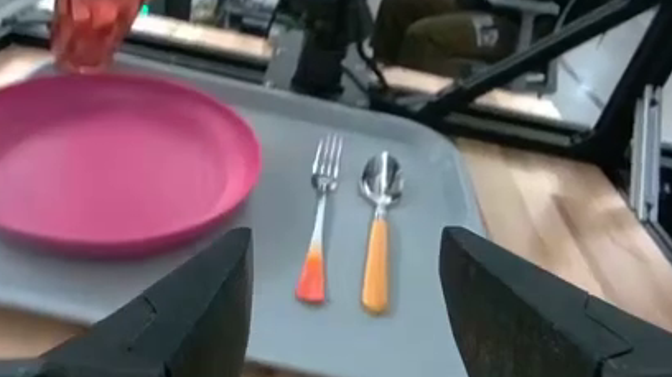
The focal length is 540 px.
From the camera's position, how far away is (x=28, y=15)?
2.043 ft

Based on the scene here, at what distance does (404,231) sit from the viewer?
0.478 metres

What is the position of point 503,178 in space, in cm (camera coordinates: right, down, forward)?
(18.4, -1.2, 60.0)

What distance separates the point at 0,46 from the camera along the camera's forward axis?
573 millimetres

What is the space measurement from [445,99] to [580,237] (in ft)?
0.699

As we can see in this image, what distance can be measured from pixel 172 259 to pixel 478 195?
32.2 cm

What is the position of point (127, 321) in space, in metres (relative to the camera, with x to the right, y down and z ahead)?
(-0.026, 0.016, 0.065)

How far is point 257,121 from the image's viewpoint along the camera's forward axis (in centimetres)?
58.0

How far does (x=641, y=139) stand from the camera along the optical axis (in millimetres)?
616

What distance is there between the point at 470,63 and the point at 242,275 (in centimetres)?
193.6

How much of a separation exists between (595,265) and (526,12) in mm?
1572

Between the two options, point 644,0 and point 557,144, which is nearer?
point 644,0

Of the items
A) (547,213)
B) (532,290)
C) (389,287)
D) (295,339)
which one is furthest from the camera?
(547,213)

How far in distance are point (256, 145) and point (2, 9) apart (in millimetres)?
2869

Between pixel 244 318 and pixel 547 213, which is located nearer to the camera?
pixel 244 318

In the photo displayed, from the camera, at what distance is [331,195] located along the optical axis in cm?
49.9

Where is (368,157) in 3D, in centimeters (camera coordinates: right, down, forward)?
(3.3, -3.4, 56.7)

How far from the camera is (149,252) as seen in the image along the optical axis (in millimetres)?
376

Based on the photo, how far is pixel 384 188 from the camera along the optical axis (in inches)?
20.21

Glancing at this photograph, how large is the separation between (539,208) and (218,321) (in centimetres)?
54.2

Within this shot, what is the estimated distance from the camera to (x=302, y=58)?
62.1 centimetres

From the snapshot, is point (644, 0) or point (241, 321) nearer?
point (241, 321)

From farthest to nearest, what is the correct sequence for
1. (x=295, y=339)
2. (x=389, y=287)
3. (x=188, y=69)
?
(x=188, y=69)
(x=389, y=287)
(x=295, y=339)
